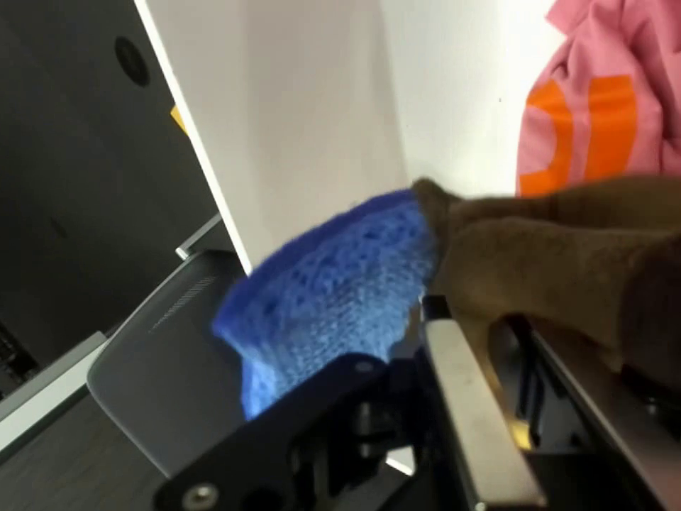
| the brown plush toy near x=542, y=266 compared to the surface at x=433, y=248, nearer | the brown plush toy near x=542, y=266 |
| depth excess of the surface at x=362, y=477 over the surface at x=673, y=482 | 1.7 inches |
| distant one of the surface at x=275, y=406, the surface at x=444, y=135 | the surface at x=444, y=135 |
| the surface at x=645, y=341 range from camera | 4.3 inches |
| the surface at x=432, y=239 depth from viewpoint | 6.5 inches |
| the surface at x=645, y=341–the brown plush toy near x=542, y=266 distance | 1.2 inches |
